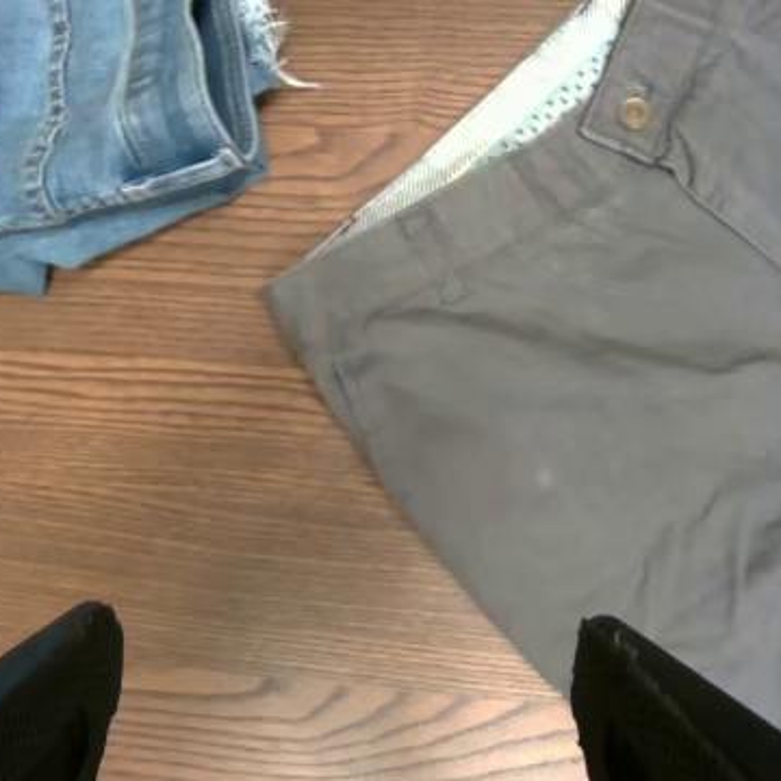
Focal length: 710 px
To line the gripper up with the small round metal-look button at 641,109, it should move 14.3 centimetres to the right and 4.5 centimetres up.
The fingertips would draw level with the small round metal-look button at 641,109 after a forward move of 30.2 centimetres.
